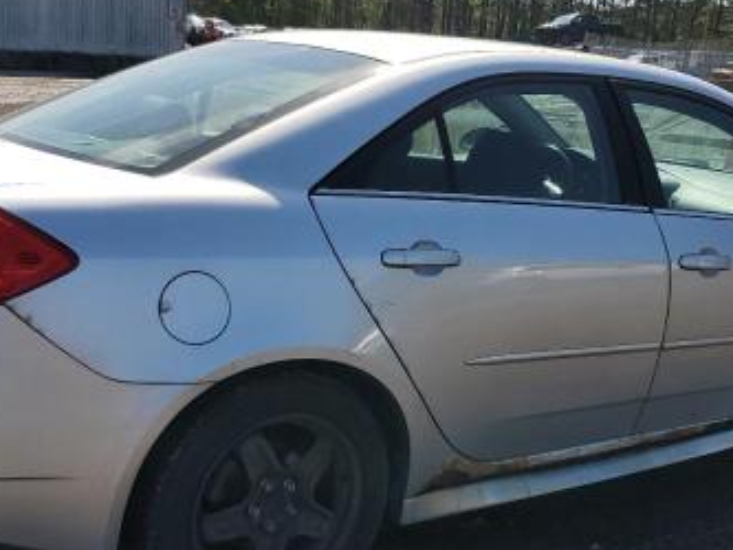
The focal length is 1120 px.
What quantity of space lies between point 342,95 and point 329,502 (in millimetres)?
1147

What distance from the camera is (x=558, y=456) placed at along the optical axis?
352cm

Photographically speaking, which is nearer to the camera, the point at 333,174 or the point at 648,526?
the point at 333,174

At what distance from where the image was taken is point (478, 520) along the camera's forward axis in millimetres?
3896

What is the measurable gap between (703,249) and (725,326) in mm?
298

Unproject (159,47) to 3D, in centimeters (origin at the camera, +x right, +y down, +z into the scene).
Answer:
(-658, -722, 3588)

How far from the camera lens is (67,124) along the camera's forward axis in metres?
3.47

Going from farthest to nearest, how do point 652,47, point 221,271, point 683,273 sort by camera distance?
point 652,47, point 683,273, point 221,271

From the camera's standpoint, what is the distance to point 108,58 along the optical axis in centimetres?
3455

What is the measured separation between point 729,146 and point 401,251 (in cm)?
176

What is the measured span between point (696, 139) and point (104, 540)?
2583mm

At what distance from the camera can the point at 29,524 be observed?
2.63 metres

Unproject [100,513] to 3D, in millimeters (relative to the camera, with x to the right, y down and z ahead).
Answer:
(-638, 572, 2655)

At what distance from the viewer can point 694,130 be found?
403 centimetres

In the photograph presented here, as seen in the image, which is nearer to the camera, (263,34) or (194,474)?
(194,474)

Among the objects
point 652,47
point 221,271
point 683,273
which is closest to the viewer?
point 221,271

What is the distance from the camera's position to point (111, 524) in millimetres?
2677

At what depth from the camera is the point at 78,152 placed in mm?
3153

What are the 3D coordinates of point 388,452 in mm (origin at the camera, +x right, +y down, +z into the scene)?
(62, 504, 3155)

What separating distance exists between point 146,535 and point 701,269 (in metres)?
2.02

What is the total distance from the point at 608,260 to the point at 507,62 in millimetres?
693

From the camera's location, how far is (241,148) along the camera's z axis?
2990 millimetres

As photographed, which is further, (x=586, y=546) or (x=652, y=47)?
(x=652, y=47)
